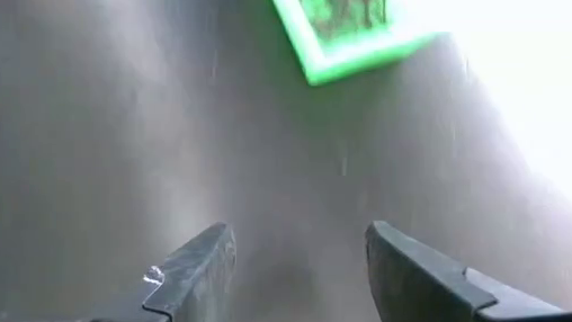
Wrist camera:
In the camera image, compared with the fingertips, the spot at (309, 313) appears lower.
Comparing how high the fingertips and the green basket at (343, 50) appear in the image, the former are lower.
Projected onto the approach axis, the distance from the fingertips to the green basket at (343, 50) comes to 16.4 centimetres.
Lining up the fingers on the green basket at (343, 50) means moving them 3.7 centimetres right and 5.2 centimetres up.
